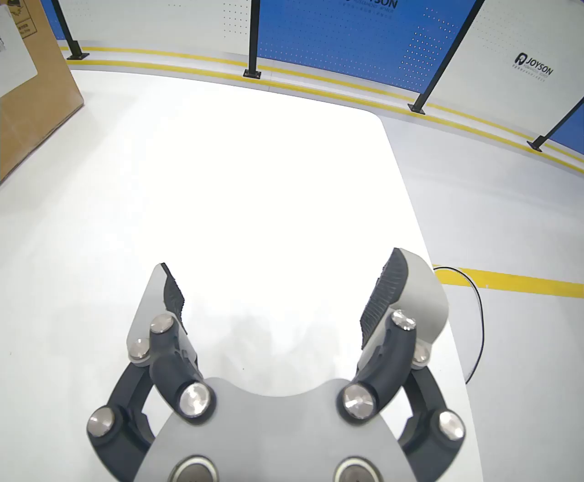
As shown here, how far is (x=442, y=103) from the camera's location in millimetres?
1954

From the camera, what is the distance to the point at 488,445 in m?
0.61

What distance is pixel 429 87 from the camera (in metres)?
1.82

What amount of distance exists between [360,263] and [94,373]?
9.39 inches

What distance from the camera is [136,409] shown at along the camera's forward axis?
0.07 metres

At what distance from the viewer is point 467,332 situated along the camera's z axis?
32.28 inches

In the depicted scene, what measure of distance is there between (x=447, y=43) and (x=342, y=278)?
234.1cm

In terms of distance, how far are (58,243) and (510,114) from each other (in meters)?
3.13

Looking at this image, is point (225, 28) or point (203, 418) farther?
point (225, 28)

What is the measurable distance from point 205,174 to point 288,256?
0.487 ft

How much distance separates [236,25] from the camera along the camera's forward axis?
155.3 centimetres

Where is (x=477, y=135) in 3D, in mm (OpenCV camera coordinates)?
(1698, -930, 1891)

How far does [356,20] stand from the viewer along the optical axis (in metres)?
1.50

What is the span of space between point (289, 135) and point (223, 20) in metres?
1.94

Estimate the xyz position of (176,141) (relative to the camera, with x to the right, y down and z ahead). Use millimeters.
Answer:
(-154, -131, 294)

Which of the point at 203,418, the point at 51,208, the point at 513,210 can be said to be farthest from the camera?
the point at 513,210

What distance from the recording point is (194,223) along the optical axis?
0.23 metres

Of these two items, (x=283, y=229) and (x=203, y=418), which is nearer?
(x=203, y=418)

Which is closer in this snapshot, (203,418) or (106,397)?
(203,418)

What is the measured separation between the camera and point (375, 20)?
58.77 inches

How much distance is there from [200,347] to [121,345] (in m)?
0.06

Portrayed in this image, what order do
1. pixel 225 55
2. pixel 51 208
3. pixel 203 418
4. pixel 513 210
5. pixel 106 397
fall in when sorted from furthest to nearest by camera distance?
pixel 225 55 > pixel 513 210 > pixel 51 208 > pixel 106 397 > pixel 203 418

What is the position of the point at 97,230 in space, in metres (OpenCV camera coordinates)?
(-0.189, -0.007, 0.210)
